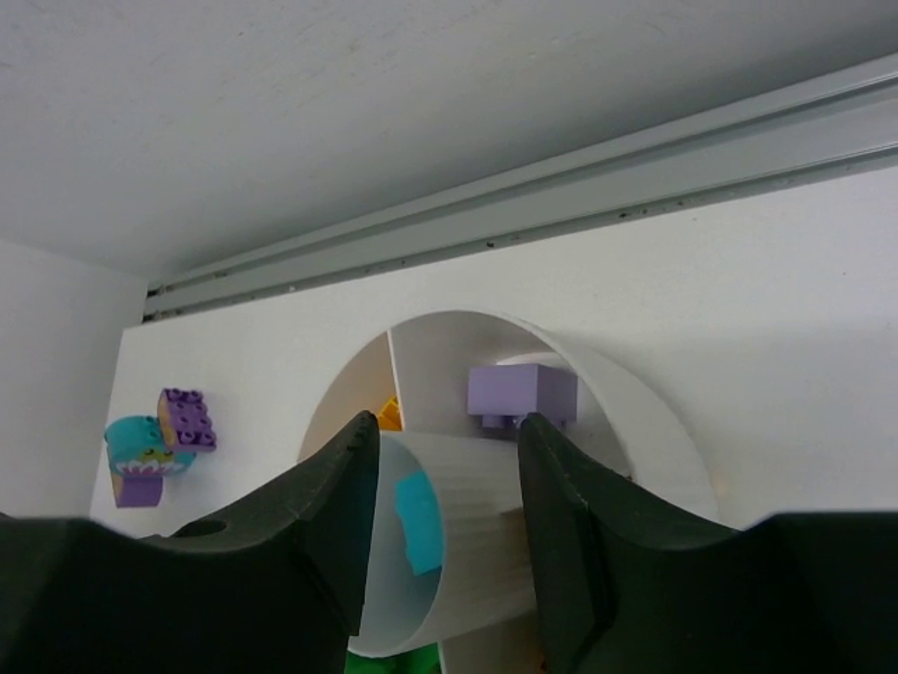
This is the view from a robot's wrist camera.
Is the purple brick at 503,392 positioned to the left or right of the gripper in this frame?
Options: right | left
right
How far past the fingertips, in the pointing direction, is the purple brick at 503,392?
Options: 14.2 centimeters | 7.2 centimeters | 27.8 centimeters | 3.7 centimeters
3.7 centimeters
